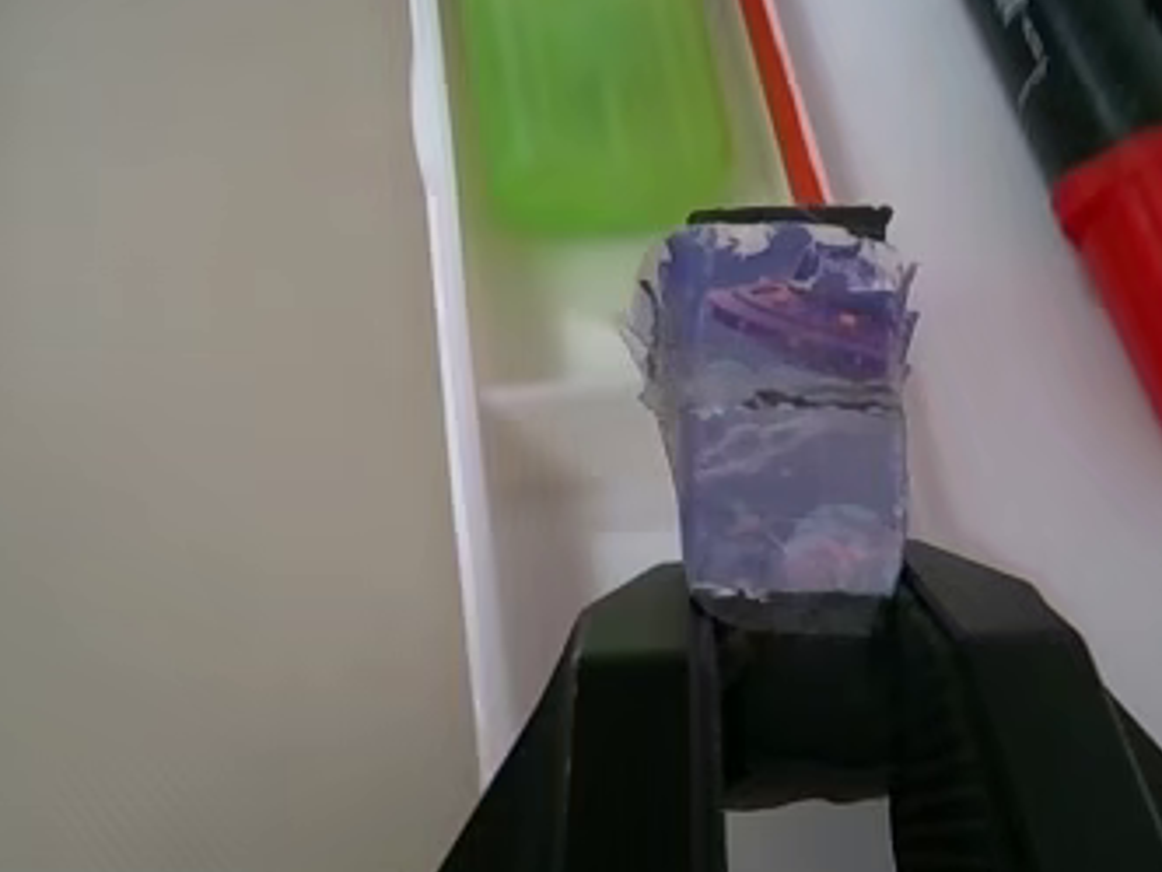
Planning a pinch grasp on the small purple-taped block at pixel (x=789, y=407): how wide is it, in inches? 0.7
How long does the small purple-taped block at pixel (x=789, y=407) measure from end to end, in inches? 1.1
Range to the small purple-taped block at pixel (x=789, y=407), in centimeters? 9.2
